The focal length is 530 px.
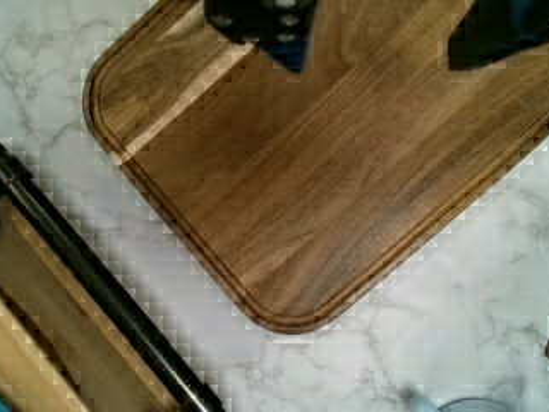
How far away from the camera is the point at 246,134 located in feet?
1.51

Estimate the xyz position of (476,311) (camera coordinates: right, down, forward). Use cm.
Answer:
(16.9, 8.8, 44.6)

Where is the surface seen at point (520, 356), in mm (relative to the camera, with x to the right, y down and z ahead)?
(204, 124, 441)

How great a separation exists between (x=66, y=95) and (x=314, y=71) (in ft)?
0.76

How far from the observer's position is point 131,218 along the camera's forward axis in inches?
18.87

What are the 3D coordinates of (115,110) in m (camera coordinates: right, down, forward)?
(-0.142, -0.085, 0.473)

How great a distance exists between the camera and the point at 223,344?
0.46m

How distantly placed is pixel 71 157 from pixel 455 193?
34.3cm

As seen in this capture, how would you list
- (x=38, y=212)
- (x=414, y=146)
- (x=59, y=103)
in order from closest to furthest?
(x=38, y=212), (x=414, y=146), (x=59, y=103)

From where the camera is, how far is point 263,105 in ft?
1.51

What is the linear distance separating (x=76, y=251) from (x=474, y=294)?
0.32 m

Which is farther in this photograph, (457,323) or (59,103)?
(59,103)

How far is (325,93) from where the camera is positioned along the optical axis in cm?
45.5

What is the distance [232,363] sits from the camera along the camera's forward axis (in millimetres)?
461

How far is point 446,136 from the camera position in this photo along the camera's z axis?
17.48 inches

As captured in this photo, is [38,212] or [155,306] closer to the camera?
[38,212]

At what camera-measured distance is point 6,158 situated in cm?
40.2

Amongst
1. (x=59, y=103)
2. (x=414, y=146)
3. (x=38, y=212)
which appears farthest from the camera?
(x=59, y=103)

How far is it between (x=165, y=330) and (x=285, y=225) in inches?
5.57

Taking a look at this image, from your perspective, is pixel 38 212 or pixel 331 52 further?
pixel 331 52

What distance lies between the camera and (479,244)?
0.45 metres

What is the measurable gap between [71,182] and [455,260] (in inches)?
13.72

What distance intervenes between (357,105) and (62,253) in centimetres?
26.4
